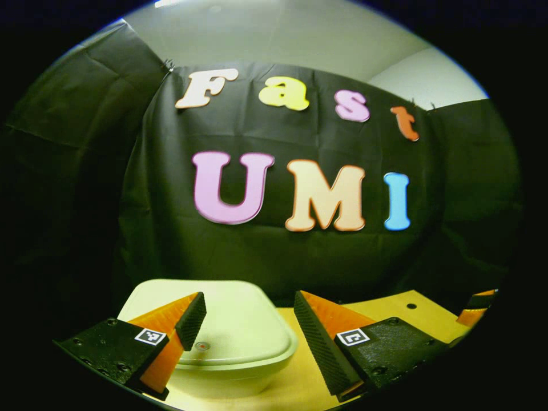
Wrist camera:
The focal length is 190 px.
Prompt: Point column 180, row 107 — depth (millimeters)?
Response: 632 millimeters.

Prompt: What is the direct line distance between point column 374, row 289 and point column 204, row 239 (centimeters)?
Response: 84.1 centimeters.

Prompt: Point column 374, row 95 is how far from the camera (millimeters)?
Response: 708 millimeters.

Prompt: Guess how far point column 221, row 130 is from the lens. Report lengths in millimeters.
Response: 646 millimeters.

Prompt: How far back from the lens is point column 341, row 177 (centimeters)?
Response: 67.9 centimeters.

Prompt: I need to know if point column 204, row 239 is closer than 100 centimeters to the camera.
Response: Yes.

